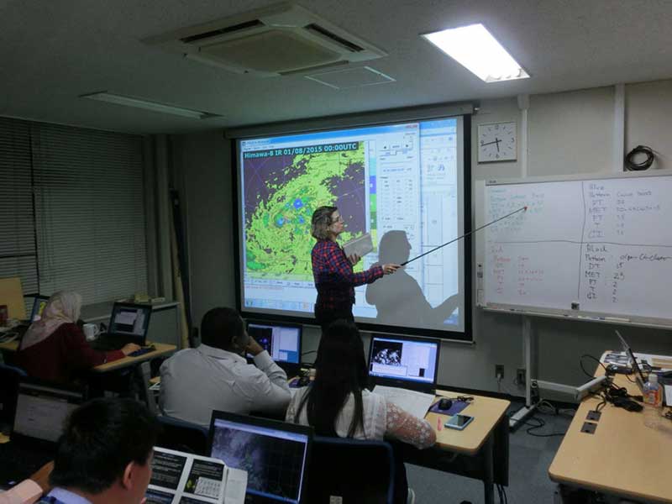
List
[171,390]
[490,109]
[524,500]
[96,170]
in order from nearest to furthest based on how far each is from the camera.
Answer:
[171,390], [524,500], [490,109], [96,170]

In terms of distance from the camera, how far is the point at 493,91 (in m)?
3.99

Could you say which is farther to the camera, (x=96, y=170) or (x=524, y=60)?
(x=96, y=170)

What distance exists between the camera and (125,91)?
12.4 ft

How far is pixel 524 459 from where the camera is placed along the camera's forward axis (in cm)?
338

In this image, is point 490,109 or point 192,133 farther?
point 192,133

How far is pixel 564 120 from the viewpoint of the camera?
4.00 m

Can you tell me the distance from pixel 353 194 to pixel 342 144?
1.61ft

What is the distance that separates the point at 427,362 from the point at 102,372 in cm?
226

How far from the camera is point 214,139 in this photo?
5738 millimetres

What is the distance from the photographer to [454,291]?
14.6 ft

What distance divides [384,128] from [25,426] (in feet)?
11.7

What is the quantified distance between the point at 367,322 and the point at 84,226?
315 cm

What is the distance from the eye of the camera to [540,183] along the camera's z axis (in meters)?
3.87

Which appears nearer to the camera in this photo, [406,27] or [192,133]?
[406,27]

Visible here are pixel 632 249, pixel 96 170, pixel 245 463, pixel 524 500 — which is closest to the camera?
pixel 245 463

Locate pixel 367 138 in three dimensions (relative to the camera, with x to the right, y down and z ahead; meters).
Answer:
(0.29, -1.04, 4.73)

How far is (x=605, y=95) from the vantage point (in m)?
3.84

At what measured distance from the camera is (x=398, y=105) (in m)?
4.42

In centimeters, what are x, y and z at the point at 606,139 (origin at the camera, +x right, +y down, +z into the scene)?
(203, -85, 387)

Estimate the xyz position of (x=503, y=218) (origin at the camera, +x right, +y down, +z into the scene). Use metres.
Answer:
(1.32, -0.26, 4.05)

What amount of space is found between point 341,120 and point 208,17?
101 inches

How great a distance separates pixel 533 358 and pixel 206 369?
302cm
